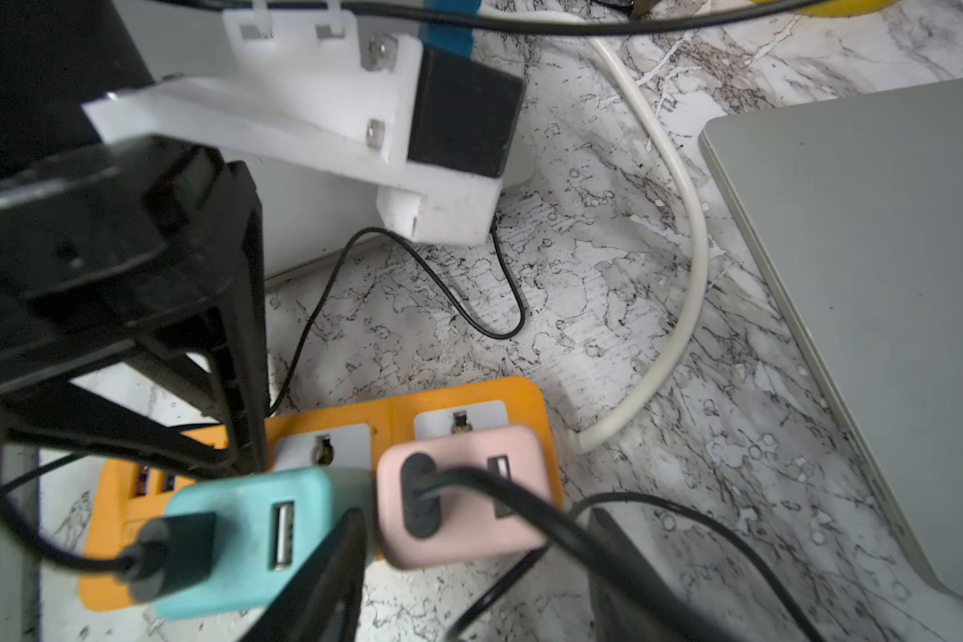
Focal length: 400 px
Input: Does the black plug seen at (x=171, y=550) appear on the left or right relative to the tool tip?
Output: left
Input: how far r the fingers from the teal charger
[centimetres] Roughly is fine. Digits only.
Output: 5
